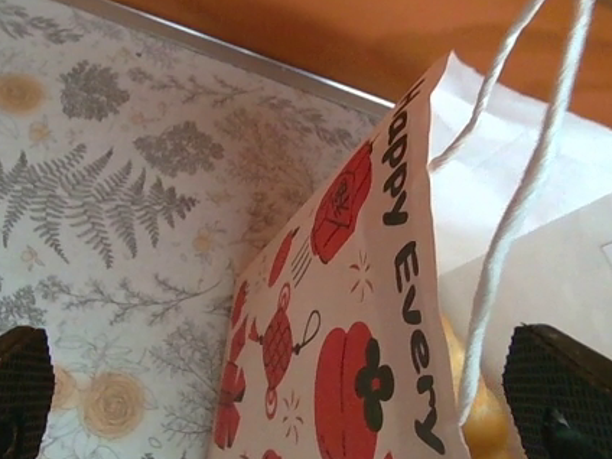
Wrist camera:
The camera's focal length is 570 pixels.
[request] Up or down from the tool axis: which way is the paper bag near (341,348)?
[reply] Down.
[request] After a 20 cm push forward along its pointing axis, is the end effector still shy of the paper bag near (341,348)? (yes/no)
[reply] No.
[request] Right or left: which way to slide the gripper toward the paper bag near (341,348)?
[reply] Right.
